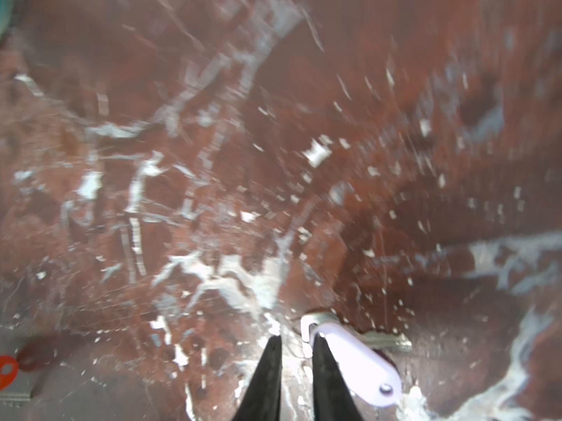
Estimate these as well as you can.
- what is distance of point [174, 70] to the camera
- About 149mm
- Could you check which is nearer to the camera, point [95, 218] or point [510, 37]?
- Point [510, 37]
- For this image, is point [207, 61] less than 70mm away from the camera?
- No
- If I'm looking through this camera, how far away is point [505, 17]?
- About 99mm
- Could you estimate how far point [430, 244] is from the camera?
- About 108mm
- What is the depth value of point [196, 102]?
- About 145mm
